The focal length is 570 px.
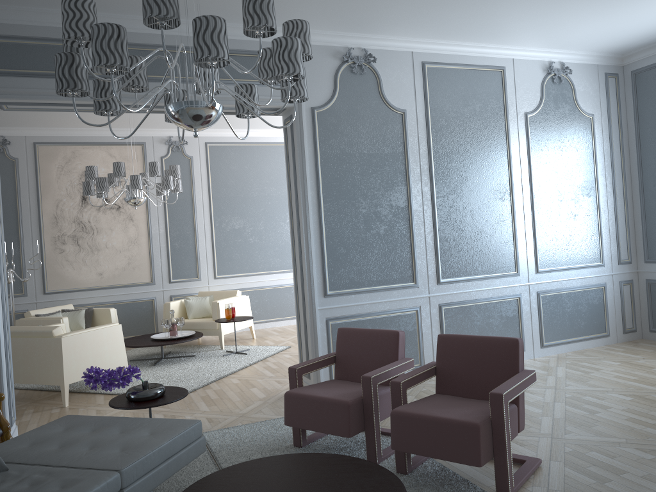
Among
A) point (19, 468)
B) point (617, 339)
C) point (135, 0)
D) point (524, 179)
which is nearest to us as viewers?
point (19, 468)

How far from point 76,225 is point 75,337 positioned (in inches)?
108

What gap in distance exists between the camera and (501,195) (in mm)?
4939

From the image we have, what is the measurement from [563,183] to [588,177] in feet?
1.02

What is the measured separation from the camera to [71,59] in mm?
2076

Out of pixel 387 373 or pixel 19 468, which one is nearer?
pixel 19 468

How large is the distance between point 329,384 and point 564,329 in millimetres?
2869

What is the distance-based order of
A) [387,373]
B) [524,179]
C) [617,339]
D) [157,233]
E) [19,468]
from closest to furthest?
[19,468] → [387,373] → [524,179] → [617,339] → [157,233]

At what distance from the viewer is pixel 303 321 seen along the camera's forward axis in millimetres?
4327

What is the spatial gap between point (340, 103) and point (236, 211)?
12.1 feet

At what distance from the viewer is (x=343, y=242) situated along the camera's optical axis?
4.37 m

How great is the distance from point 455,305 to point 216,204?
13.2ft

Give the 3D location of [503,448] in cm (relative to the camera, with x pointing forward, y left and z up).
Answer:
(245, -76, -92)

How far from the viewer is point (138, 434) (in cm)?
255

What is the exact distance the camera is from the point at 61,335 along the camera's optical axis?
4584 millimetres

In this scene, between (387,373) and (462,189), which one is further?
(462,189)

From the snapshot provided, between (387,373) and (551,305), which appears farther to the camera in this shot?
(551,305)

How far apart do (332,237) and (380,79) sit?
4.34 feet

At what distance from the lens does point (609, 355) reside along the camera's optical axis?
4950mm

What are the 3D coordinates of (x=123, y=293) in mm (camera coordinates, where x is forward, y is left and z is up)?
(7181, 2579, -721)

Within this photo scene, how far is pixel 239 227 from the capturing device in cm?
776

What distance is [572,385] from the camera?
410cm

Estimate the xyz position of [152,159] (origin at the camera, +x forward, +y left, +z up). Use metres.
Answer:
(7.36, 2.27, 0.99)
